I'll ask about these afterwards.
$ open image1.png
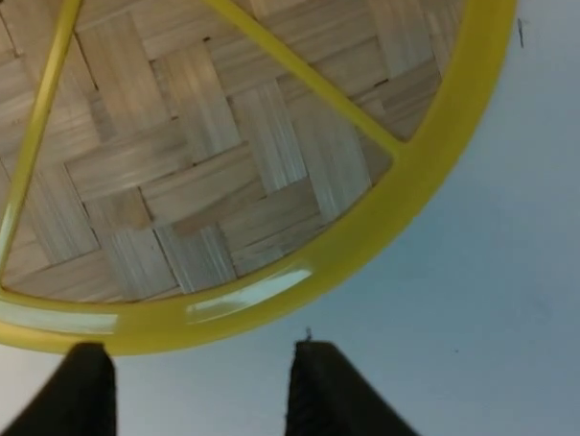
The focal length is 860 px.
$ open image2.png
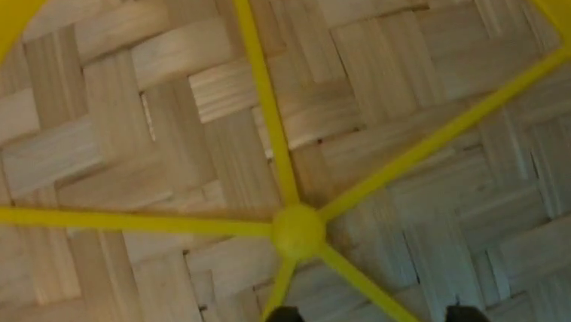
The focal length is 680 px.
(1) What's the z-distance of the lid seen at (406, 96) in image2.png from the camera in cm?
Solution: 18.9 centimetres.
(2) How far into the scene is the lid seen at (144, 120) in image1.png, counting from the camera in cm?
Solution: 21.0 centimetres.
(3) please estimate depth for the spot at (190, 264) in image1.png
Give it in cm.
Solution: 22.0 centimetres.
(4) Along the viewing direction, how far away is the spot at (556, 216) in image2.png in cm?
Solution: 18.9 centimetres.
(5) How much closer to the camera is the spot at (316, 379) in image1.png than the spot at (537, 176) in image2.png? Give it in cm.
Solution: 8.6 centimetres.
